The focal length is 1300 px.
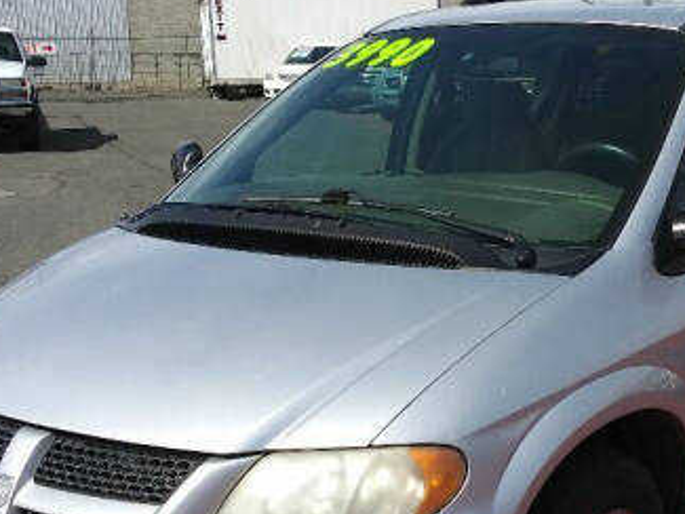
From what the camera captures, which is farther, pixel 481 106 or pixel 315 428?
pixel 481 106

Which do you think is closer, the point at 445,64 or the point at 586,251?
the point at 586,251

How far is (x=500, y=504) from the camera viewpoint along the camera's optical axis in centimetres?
270

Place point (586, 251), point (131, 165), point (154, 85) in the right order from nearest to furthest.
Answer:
1. point (586, 251)
2. point (131, 165)
3. point (154, 85)

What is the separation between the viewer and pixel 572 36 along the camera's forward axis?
4.06m

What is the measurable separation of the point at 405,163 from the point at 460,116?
0.23 metres

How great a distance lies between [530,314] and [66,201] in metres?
12.5

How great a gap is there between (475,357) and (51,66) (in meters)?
47.1

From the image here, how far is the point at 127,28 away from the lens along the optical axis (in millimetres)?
48703

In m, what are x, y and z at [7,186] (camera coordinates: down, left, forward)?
(-0.85, 4.08, 16.71)

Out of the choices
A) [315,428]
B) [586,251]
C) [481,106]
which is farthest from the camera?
[481,106]

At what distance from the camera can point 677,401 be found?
320cm

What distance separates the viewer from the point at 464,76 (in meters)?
4.19

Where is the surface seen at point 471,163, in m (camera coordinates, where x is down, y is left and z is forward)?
(-0.28, -0.39, 3.89)

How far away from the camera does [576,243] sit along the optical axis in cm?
333

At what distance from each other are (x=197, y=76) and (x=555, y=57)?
1795 inches

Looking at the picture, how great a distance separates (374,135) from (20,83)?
712 inches

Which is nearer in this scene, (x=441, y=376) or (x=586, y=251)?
(x=441, y=376)

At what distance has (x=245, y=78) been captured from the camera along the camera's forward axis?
133 ft

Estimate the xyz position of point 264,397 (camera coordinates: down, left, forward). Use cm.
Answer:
(30, 16, 277)

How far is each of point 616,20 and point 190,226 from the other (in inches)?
57.6

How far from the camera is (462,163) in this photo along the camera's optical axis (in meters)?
3.91

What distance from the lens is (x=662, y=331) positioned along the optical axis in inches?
126
